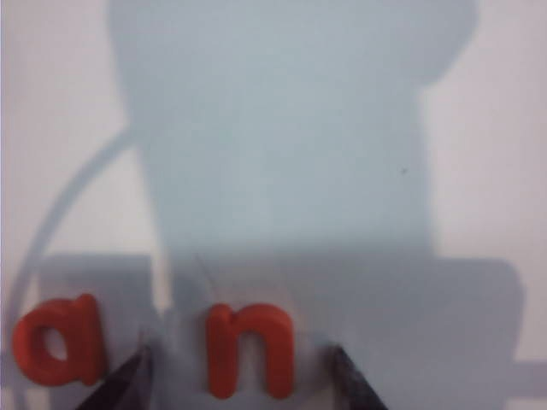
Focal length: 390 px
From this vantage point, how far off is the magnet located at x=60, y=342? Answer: 3.9 inches
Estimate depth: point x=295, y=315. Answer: 3.9 inches
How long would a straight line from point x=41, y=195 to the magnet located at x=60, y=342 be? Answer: 1.5 inches
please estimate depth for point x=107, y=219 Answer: 3.7 inches
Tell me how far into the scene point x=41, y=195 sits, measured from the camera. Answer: 3.7 inches
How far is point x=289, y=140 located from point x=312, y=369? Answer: 2.3 inches
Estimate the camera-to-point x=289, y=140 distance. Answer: 3.6 inches
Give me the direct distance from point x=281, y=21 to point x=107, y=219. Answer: 2.4 inches
